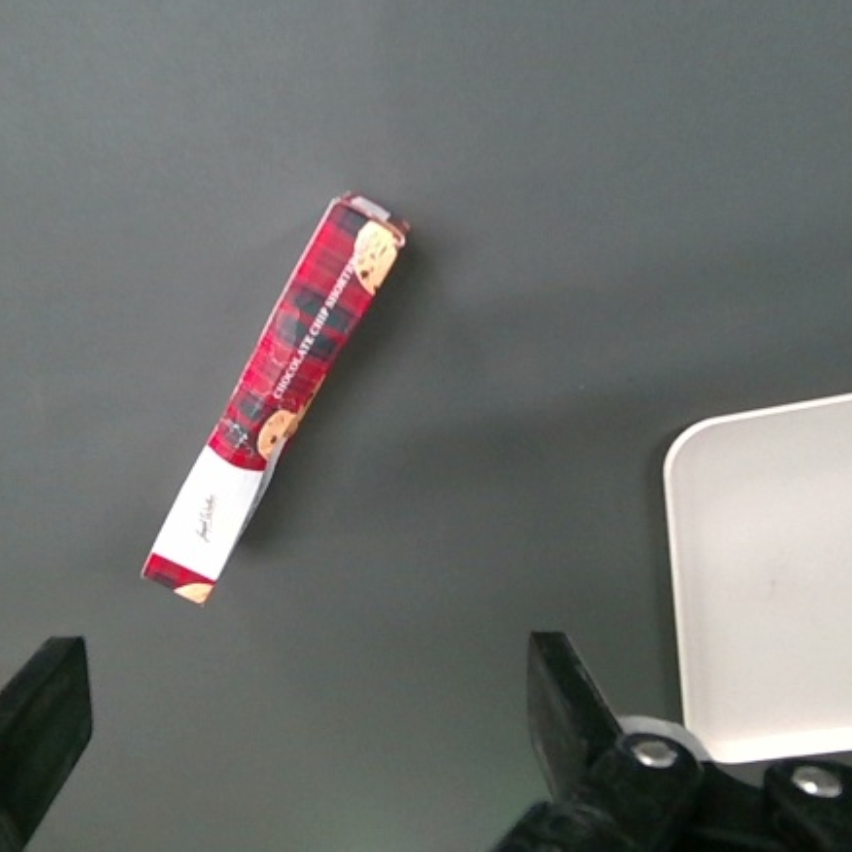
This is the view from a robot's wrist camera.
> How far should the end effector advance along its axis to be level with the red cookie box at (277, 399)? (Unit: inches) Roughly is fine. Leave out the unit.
9
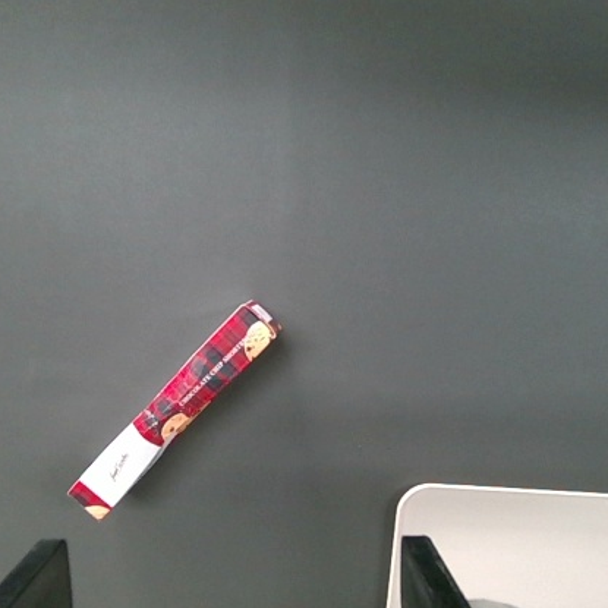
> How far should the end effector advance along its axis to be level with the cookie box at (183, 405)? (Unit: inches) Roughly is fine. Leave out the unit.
13
